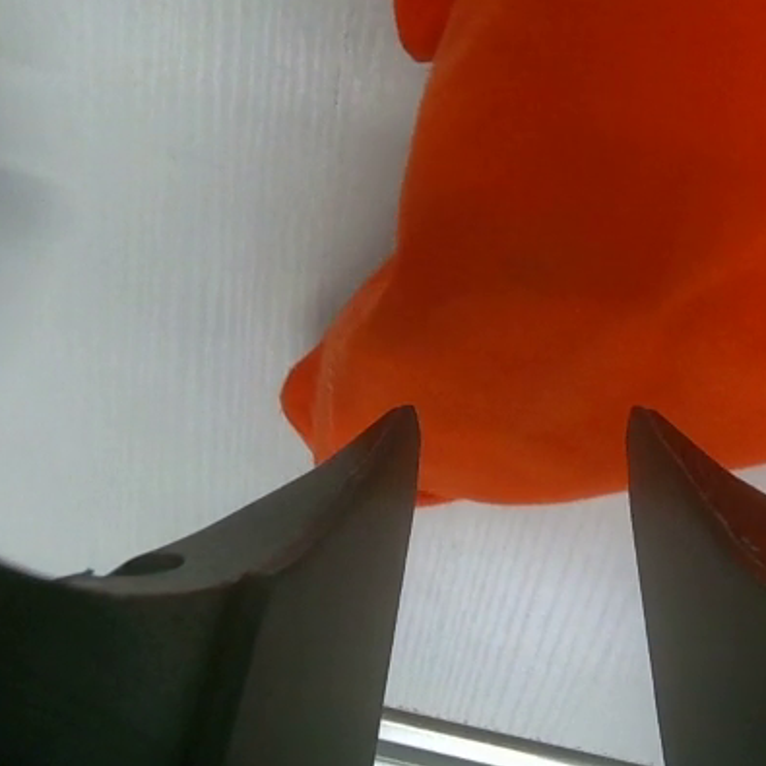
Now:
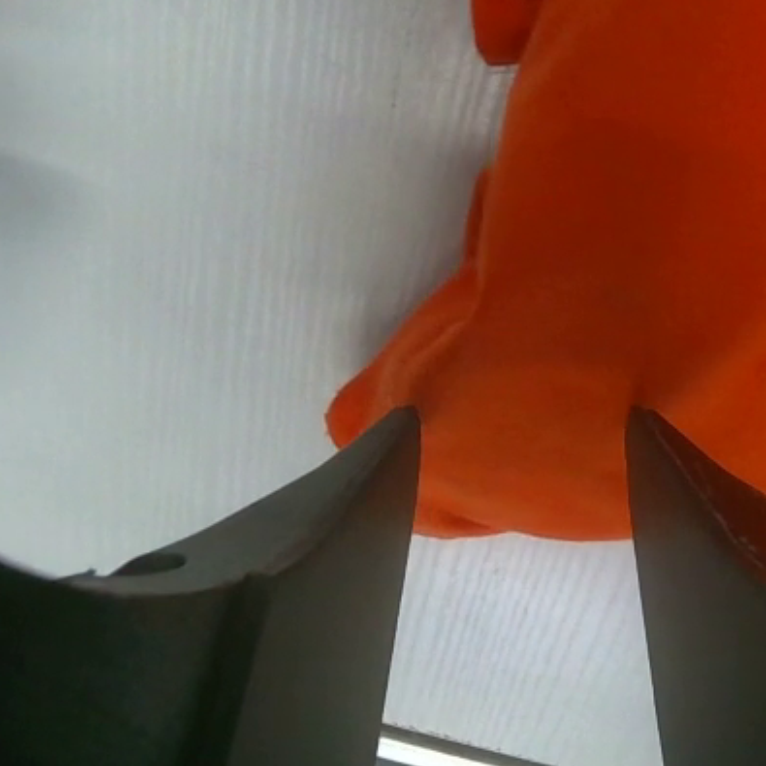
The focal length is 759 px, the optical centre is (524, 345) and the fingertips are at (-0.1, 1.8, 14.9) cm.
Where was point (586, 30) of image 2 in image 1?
[485, 21]
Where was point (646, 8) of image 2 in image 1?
[537, 0]
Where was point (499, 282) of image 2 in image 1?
[425, 260]
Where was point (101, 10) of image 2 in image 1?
[64, 24]
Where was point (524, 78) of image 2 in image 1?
[438, 70]
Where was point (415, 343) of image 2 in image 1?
[356, 323]
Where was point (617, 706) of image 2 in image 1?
[576, 676]
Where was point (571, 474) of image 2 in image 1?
[498, 431]
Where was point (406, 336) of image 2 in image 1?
[348, 317]
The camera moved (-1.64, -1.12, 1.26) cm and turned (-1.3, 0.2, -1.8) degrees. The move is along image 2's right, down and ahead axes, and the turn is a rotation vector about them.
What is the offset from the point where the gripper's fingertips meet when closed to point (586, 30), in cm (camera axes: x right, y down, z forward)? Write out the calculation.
Match in image 1: (485, 21)
Lens distortion: small
Corrected for the turn = (485, 21) rotated by (1.3, -0.2, 1.8) degrees = (493, -1)
Disparity in x = 493 - 586 = -93 px
Pixels from centre = 493 - 524 = -31 px
Depth = (focal length · move right - pixels from centre · move ahead) / disparity = (759 · (-1.64) - (-31) · 1.26) / (-93) = (-1244.76 - (-39.06)) / (-93) = -1205.7 / (-93) = 13.0 cm
Right of the camera = (x - centre x) · depth / focal length = (586 - 524) · 13.0 / 759 = 1.1 cm
Down from the camera = (y - centre y) · depth / focal length = (30 - 345) · 13.0 / 759 = -5.4 cm
From the fingertips = (right, down, depth) - fingertips = (1.1, -5.4, 13.0) - (-0.1, 1.8, 14.9) = (1.2, -7.2, -1.9) cm
Is that point where the fingertips would close? no
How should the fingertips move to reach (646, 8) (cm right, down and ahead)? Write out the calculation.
Match in image 1: (537, 0)
Lens distortion: small
Corrected for the turn = (537, 0) rotated by (1.3, -0.2, 1.8) degrees = (546, -20)
Disparity in x = 546 - 646 = -100 px
Pixels from centre = 546 - 524 = 22 px
Depth = (focal length · move right - pixels from centre · move ahead) / disparity = (759 · (-1.64) - 22 · 1.26) / (-100) = (-1244.76 - 27.72) / (-100) = -1272.48 / (-100) = 12.7 cm
Right of the camera = (x - centre x) · depth / focal length = (646 - 524) · 12.7 / 759 = 2.0 cm
Down from the camera = (y - centre y) · depth / focal length = (8 - 345) · 12.7 / 759 = -5.6 cm
From the fingertips = (right, down, depth) - fingertips = (2.0, -5.6, 12.7) - (-0.1, 1.8, 14.9) = (2.1, -7.4, -2.2) cm
Is that point where the fingertips would close? no
